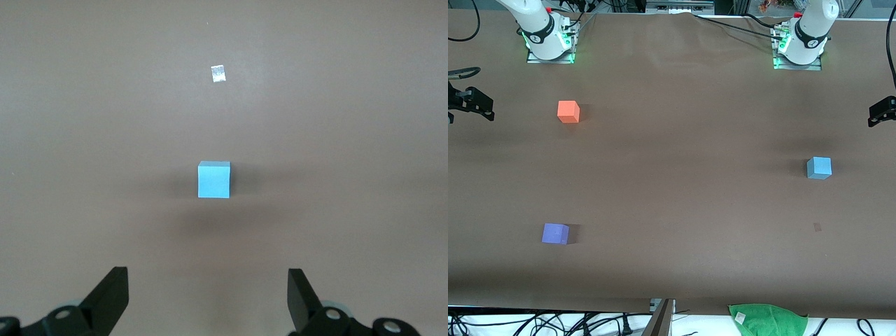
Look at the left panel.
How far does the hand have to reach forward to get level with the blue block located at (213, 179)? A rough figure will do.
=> 350 mm
